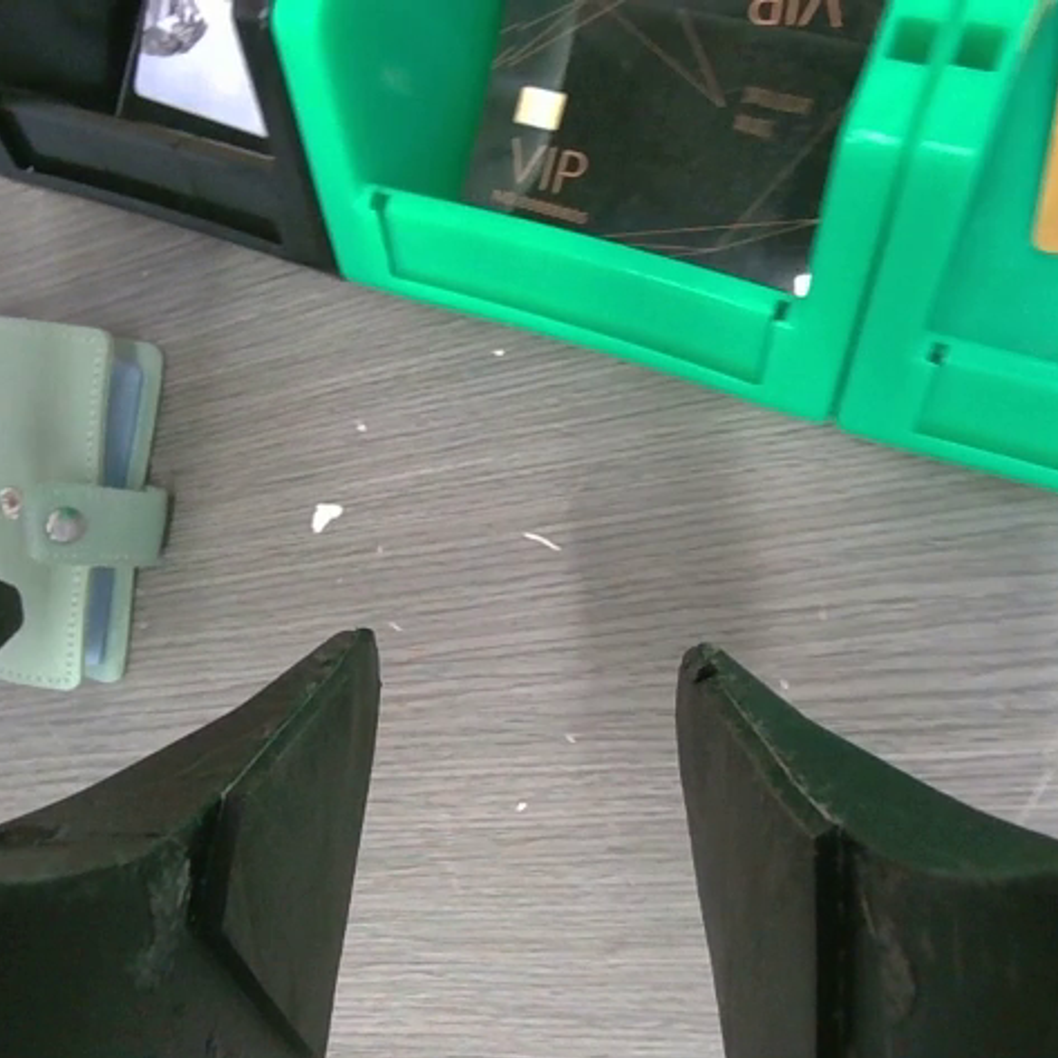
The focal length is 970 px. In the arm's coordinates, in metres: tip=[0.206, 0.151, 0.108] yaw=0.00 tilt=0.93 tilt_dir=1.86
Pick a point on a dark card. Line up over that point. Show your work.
Dark card: at (663, 112)
Going straight down, the gripper lands at: (669, 622)
Error right in the picture ~ 0.004 m
Error up in the picture ~ 0.118 m
Picture right, in the arm's axes = (cos(yaw), sin(yaw)) = (cos(0.00), sin(0.00)) = (1.000, 0.000)
Picture up, in the arm's axes = (-sin(yaw), cos(yaw)) = (0.000, 1.000)
Move = error right * picture right + error up * picture up = 0.004 * (1.000, 0.000) + 0.118 * (0.000, 1.000) = (0.004, 0.118) m
Goal = tip + move = (0.206, 0.151) + (0.004, 0.118) = (0.210, 0.269) m
Length of the move = sqrt(0.004**2 + 0.118**2) = 0.118 m
Lined up before the move (within 0.02 m)? 0.118 >= 0.02, so no
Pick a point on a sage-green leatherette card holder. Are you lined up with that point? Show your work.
Sage-green leatherette card holder: at (43, 513)
Going straight down, the gripper lands at: (669, 622)
Error right in the picture ~ -0.171 m
Error up in the picture ~ 0.029 m
Picture right, in the arm's axes = (cos(yaw), sin(yaw)) = (cos(0.00), sin(0.00)) = (1.000, 0.000)
Picture up, in the arm's axes = (-sin(yaw), cos(yaw)) = (0.000, 1.000)
Move = error right * picture right + error up * picture up = -0.171 * (1.000, 0.000) + 0.029 * (0.000, 1.000) = (-0.171, 0.029) m
Goal = tip + move = (0.206, 0.151) + (-0.171, 0.029) = (0.035, 0.180) m
Length of the move = sqrt((-0.171)**2 + 0.029**2) = 0.173 m
Lined up (within 0.02 m)? 0.173 >= 0.02, so no
